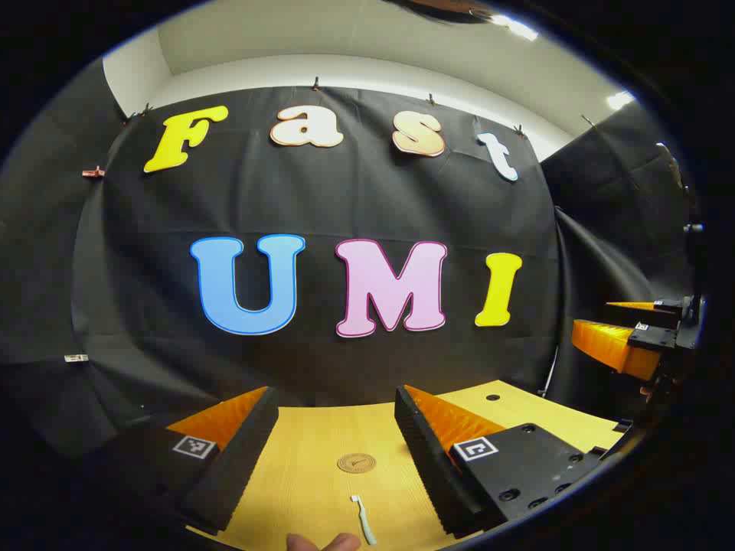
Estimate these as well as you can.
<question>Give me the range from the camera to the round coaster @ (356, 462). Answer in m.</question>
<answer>0.432 m</answer>
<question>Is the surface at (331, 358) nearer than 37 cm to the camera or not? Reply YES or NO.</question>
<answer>NO</answer>
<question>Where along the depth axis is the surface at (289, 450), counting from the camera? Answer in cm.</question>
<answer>46.3 cm</answer>
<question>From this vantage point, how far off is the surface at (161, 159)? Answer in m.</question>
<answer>0.537 m</answer>
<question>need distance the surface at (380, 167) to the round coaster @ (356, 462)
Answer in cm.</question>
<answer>95.3 cm</answer>
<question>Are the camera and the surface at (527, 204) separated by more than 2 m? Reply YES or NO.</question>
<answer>NO</answer>
